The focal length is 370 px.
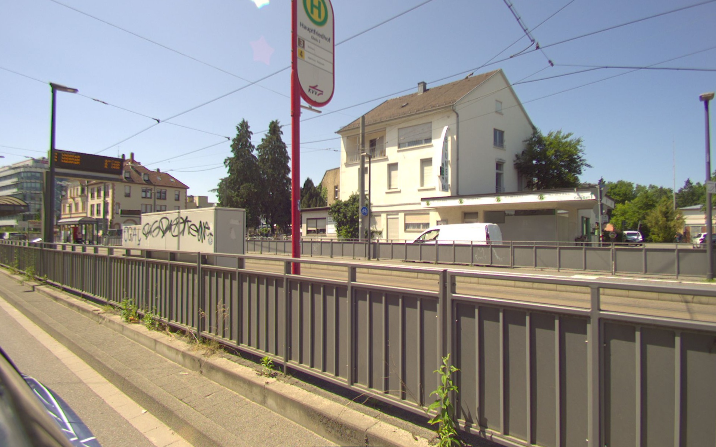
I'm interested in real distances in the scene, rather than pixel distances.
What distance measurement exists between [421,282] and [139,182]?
78995mm

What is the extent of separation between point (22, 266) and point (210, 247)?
393 inches

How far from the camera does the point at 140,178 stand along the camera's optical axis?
76287mm

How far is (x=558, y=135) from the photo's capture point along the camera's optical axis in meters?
31.0

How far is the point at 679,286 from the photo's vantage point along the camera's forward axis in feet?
26.4

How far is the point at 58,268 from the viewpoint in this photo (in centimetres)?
782

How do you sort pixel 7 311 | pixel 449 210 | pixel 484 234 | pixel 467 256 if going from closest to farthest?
pixel 7 311
pixel 467 256
pixel 484 234
pixel 449 210

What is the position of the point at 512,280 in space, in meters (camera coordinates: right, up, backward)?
(4.31, -1.52, -10.01)

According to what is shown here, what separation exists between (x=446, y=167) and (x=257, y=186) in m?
30.1

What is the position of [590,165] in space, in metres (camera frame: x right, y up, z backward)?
(18.62, 4.30, -29.15)

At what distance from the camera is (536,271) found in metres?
11.7

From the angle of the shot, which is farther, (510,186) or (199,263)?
(510,186)

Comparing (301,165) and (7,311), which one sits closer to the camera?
(301,165)

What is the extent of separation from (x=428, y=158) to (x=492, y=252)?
1519cm

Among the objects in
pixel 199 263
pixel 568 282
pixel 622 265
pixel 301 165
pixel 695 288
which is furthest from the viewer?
pixel 622 265

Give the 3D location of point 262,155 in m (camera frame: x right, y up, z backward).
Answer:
(-12.61, 9.01, -52.00)

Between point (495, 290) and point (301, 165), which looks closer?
point (301, 165)

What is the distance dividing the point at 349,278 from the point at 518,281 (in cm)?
532

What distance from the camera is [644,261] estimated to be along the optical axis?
1038 cm

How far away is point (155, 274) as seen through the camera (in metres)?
4.55

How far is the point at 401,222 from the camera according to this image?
93.6 ft

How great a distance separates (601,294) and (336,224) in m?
25.2

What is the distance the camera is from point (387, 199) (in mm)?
29426
